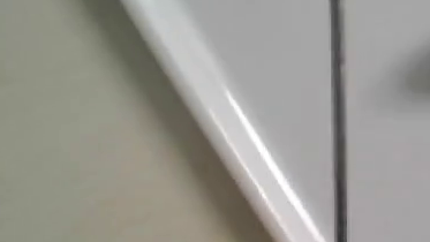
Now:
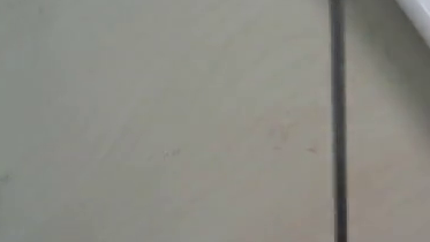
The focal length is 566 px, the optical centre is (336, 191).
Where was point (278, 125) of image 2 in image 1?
out of view
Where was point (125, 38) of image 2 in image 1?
out of view
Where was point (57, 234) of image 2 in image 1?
out of view
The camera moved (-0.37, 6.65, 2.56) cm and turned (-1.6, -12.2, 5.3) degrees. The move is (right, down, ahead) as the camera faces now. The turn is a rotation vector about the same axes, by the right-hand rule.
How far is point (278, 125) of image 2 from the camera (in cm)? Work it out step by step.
Same point in image 1: out of view, so can't triangulate
Depth ≈ 22.0 cm
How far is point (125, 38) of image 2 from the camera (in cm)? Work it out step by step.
Same point in image 1: out of view, so can't triangulate
Depth ≈ 22.1 cm
